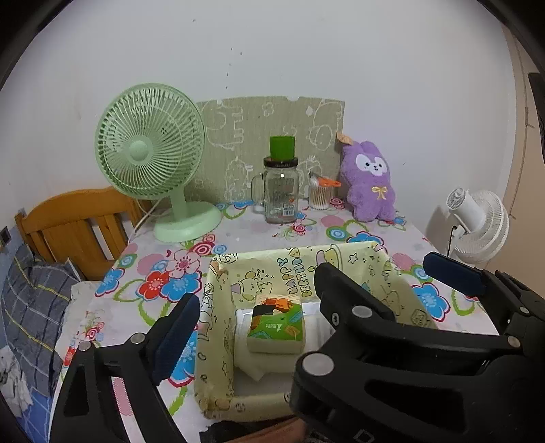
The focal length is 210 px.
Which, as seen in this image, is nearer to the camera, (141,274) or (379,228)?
(141,274)

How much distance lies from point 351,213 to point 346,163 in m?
0.128

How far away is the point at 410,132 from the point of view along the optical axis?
48.9 cm

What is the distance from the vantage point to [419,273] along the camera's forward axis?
0.315 meters

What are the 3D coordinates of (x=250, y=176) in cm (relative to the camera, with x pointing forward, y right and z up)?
(54.5, -6.4, 16.7)

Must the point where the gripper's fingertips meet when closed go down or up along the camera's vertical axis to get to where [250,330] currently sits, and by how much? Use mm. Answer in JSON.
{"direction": "down", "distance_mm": 54}

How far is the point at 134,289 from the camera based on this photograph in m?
0.298

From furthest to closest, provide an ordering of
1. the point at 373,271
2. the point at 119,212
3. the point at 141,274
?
the point at 119,212 → the point at 141,274 → the point at 373,271

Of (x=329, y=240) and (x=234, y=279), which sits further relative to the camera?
(x=329, y=240)

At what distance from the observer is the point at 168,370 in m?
0.067

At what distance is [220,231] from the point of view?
449 mm

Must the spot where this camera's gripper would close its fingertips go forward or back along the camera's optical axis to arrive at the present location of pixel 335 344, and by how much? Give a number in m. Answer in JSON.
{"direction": "back", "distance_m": 0.076}

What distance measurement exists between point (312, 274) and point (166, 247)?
1.030 ft

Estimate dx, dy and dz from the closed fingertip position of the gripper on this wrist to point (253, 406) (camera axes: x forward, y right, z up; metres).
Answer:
(-0.035, -0.012, -0.066)

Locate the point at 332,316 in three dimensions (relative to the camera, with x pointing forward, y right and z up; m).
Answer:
(0.076, 0.023, -0.031)

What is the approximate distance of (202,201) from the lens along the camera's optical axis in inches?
22.43

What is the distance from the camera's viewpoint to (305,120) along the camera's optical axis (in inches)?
18.63

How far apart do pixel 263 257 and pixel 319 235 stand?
0.755 feet

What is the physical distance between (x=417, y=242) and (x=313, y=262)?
322 millimetres

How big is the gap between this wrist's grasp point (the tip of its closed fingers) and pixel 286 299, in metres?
0.109

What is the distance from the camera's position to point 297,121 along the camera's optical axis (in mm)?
475

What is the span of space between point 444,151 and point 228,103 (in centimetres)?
73.2

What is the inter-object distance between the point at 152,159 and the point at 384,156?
598 mm

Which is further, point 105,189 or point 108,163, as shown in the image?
point 105,189

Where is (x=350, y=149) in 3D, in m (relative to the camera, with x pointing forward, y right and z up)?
(0.479, 0.194, 0.227)

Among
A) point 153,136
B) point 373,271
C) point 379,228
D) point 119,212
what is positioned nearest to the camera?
point 373,271

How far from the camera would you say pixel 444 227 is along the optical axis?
27.77 inches
